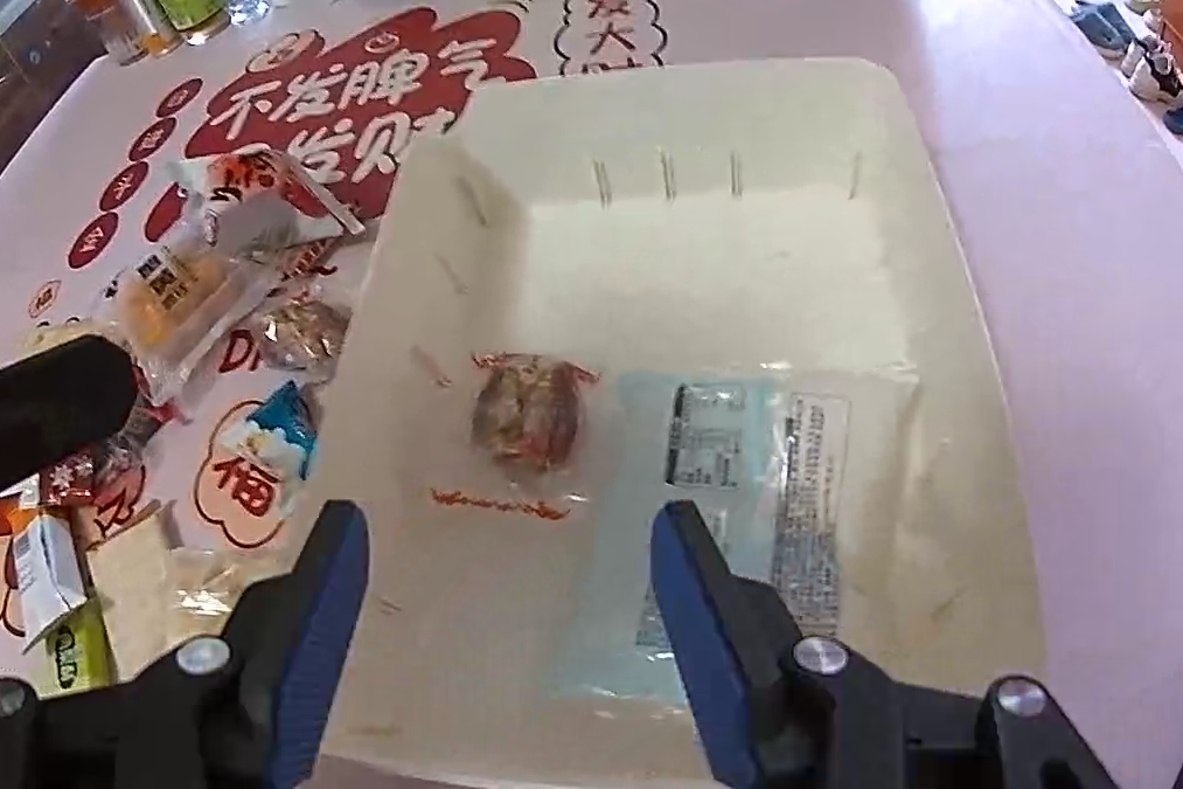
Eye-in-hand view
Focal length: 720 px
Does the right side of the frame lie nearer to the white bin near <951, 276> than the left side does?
yes
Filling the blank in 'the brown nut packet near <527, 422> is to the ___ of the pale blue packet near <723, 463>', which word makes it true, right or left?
left
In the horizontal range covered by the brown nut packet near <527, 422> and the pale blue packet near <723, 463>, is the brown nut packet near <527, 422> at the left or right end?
left
